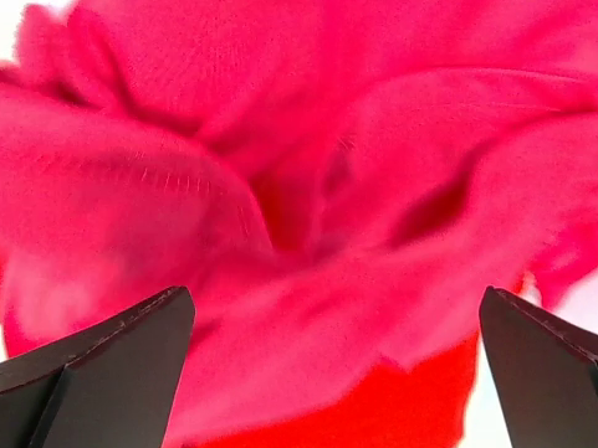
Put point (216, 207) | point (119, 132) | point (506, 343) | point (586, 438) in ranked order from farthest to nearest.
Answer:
point (216, 207) → point (119, 132) → point (506, 343) → point (586, 438)

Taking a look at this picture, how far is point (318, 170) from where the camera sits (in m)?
0.191

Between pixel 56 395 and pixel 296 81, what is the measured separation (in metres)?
0.122

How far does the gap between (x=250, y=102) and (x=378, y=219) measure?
0.073 meters

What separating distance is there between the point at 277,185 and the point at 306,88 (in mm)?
37

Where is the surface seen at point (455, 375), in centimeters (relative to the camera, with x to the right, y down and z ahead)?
(10.5, 10.2, 32.0)

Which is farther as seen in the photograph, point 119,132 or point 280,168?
point 280,168

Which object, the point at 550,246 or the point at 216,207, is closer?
the point at 216,207

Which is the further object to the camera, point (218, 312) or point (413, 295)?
point (413, 295)

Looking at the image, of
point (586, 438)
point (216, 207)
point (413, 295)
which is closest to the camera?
point (586, 438)

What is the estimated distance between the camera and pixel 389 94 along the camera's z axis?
18.5 cm

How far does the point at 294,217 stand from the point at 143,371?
9.1cm

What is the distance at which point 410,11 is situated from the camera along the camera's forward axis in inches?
6.69

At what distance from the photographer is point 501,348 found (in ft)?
0.409

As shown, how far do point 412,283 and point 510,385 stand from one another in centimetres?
10.0

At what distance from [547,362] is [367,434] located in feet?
0.790

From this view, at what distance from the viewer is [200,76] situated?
0.154 meters

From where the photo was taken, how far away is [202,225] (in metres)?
0.173

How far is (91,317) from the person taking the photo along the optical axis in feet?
0.581

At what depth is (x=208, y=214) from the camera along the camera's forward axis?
0.171 metres

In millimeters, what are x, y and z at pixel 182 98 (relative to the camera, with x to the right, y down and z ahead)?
(-36, -39, 156)

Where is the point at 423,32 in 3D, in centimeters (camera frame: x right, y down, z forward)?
(4.5, -7.0, 17.6)

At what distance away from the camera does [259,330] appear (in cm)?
19.8
